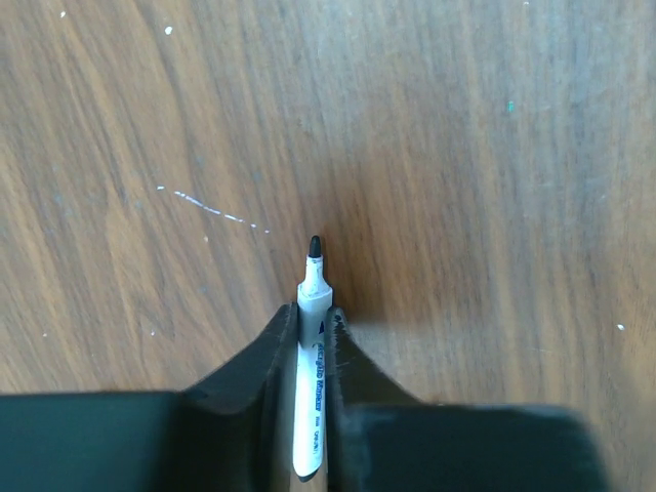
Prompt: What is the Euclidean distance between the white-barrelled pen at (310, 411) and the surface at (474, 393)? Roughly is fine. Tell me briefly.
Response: Looks like 6 cm.

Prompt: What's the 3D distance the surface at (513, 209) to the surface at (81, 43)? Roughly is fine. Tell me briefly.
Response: Approximately 15 cm.

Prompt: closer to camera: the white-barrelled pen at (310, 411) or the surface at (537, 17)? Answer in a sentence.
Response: The closer one is the surface at (537, 17).

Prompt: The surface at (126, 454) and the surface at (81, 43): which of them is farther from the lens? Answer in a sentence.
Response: The surface at (81, 43) is more distant.

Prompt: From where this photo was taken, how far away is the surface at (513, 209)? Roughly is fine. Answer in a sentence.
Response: It's roughly 13 cm from the lens.

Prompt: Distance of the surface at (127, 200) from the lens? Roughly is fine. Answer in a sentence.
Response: I'd say 15 cm.

